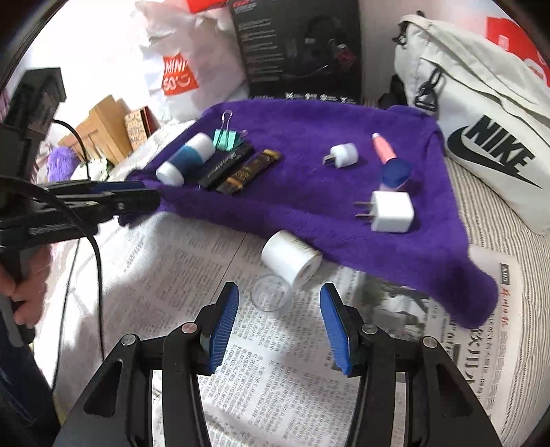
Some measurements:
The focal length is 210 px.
The horizontal direction the white plastic bag at [191, 62] must move in the image to reach the white roll at [285, 253] is right.
Moving the white plastic bag at [191, 62] over to the newspaper at [277, 390] requires a horizontal shift in the frame to the right.
versus the white roll at [285, 253], the white plastic bag at [191, 62] in camera depth: farther
the white plastic bag at [191, 62] is the destination; in depth from the camera, the newspaper at [277, 390] goes farther
The vertical direction in the picture that takes the white roll at [285, 253] to the white plastic bag at [191, 62] is up.
the on-screen vertical direction for getting the newspaper at [277, 390] to the white roll at [285, 253] is up
